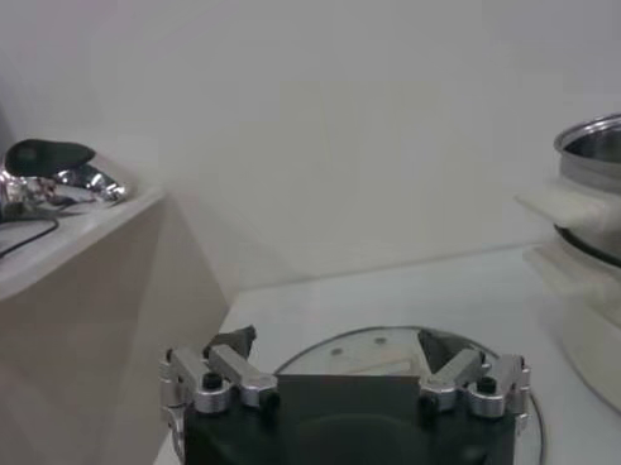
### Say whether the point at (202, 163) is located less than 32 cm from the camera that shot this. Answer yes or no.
no

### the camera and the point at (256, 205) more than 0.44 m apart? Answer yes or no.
yes

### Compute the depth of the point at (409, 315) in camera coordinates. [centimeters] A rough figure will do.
It's 55 cm away.

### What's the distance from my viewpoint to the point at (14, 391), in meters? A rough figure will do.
Approximately 0.86 m.

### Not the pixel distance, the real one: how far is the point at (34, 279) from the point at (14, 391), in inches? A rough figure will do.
Roughly 25 in.

